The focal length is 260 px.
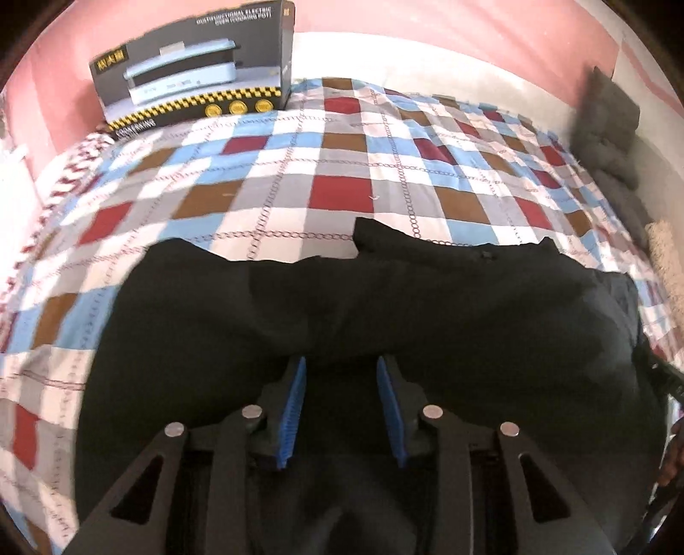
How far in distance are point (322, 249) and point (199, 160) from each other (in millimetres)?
265

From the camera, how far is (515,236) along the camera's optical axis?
11.12 inches

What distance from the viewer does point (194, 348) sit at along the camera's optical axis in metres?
0.11

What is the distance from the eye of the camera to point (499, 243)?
0.890ft

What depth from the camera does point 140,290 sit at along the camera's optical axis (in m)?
0.12

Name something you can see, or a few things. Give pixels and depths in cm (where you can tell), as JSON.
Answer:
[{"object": "dark appliance box", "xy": [193, 81]}, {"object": "large black garment", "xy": [385, 316], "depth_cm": 13.0}, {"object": "checked bedspread", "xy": [342, 188], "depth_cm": 29.5}]

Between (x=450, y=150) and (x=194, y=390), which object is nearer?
(x=194, y=390)

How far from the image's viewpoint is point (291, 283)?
0.448 ft

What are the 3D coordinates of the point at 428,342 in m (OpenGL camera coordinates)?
(0.045, -0.025, -0.124)

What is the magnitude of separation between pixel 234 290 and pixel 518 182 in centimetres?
50.6

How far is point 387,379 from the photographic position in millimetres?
99

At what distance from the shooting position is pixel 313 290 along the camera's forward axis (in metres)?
0.14

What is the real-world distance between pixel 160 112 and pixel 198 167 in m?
0.27

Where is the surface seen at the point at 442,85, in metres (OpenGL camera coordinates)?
(0.291, 0.580, -0.517)

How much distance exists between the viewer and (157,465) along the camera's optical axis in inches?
1.89

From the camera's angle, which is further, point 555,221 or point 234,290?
point 555,221

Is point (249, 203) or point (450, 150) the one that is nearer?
point (249, 203)

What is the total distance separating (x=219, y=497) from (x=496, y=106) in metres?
0.95
